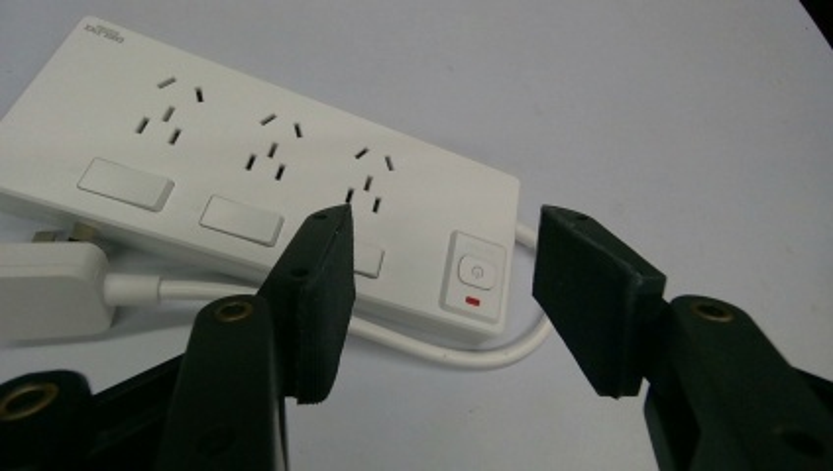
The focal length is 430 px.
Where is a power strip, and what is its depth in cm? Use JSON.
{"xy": [224, 167], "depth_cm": 17.7}
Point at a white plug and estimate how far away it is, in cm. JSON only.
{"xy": [44, 289], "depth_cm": 13.6}
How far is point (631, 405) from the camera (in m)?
0.227
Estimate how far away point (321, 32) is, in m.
0.248
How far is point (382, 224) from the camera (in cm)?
19.0
